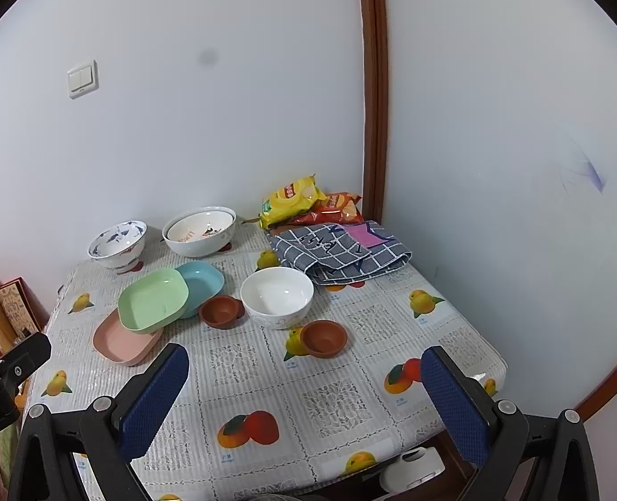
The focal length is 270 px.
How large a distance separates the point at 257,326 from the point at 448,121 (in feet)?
1.930

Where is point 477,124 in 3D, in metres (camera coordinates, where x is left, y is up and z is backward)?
(-0.341, 0.263, -0.437)

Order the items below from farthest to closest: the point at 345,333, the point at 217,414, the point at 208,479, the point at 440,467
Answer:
the point at 440,467 > the point at 345,333 > the point at 217,414 > the point at 208,479

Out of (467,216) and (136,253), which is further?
(136,253)

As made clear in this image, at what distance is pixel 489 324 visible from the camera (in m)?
0.505

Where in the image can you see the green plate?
(153, 299)

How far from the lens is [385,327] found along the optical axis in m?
0.442

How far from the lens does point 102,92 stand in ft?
1.502

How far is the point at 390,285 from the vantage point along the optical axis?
53.5 cm

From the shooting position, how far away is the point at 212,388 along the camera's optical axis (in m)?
0.343

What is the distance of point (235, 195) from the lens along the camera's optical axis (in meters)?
0.750

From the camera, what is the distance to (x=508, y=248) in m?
0.436

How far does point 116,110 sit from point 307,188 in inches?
21.84

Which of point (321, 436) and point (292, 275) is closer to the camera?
point (321, 436)

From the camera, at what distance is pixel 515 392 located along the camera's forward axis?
1.365ft

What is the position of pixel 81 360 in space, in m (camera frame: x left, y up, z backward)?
(0.432, -0.200, -0.353)

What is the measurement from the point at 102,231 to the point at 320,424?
757mm

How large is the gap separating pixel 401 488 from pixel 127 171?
1127mm
